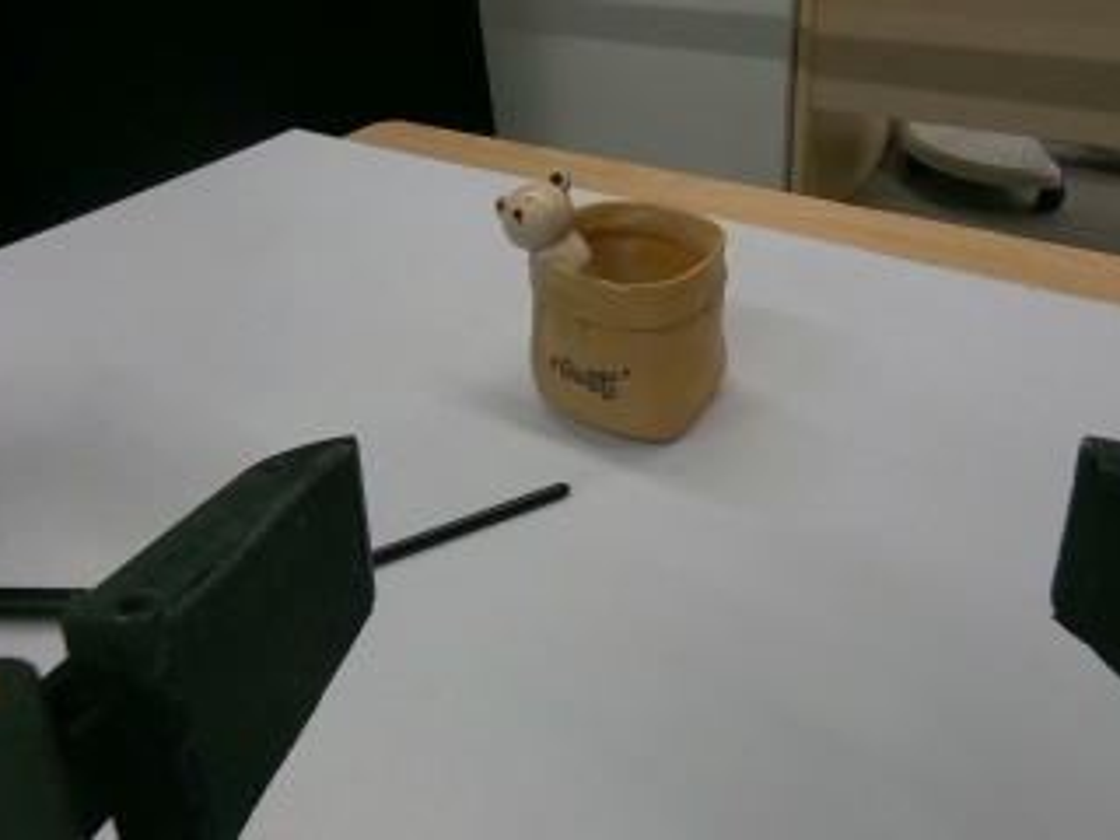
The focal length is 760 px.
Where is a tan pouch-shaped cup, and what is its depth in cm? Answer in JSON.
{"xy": [624, 316], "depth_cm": 27.9}
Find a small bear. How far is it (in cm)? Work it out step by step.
Location: (533, 211)
Edges: (530, 182), (552, 260)
Size in the image = √((552 − 530)² + (260 − 182)²) = 81 px
Actual size ≈ 2.9 cm
Distance = focal length × actual size / size in the image = 760 × 2.9 / 81 = 27.2 cm
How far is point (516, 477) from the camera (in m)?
0.31
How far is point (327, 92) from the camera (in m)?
1.33
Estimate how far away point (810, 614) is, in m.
0.25
